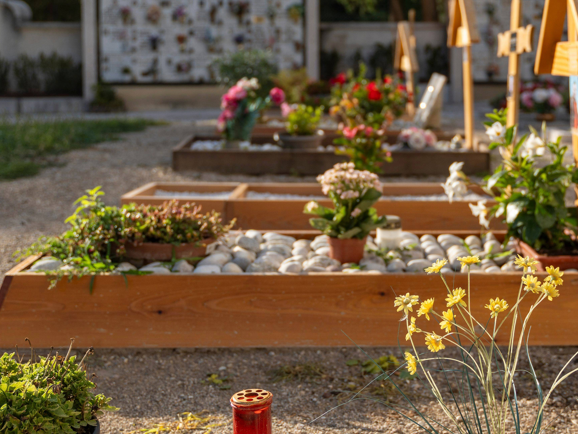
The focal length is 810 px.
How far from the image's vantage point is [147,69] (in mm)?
17958

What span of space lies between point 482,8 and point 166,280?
612 inches

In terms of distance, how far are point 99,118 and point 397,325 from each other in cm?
1228

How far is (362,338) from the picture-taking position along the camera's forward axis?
3.63 metres

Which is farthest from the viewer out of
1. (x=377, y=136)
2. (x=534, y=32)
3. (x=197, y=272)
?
(x=534, y=32)

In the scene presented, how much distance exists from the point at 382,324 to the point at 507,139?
4.09 feet

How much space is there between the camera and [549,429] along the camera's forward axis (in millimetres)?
2767

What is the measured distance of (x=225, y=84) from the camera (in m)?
15.2

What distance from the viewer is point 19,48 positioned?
18892 mm

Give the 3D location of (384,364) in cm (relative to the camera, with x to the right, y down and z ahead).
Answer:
(40, 62, 341)

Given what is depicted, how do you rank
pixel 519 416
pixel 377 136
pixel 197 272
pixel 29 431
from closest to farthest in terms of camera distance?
pixel 29 431, pixel 519 416, pixel 197 272, pixel 377 136

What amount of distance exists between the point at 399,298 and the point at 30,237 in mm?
4440

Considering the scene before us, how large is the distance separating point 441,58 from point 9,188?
42.2 ft

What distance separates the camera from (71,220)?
441 centimetres

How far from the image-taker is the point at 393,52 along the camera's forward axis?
19001mm

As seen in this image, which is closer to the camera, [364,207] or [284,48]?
[364,207]

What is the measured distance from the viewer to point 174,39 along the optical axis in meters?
17.8

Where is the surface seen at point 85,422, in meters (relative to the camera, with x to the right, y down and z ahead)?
(-0.56, 0.57, 2.34)

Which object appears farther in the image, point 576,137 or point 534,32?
point 534,32

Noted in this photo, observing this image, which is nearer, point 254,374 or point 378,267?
point 254,374

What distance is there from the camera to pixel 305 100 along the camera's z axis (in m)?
11.7

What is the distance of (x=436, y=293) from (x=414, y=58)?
28.7 feet

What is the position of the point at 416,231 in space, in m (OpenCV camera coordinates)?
(0.84, 0.10, 5.29)
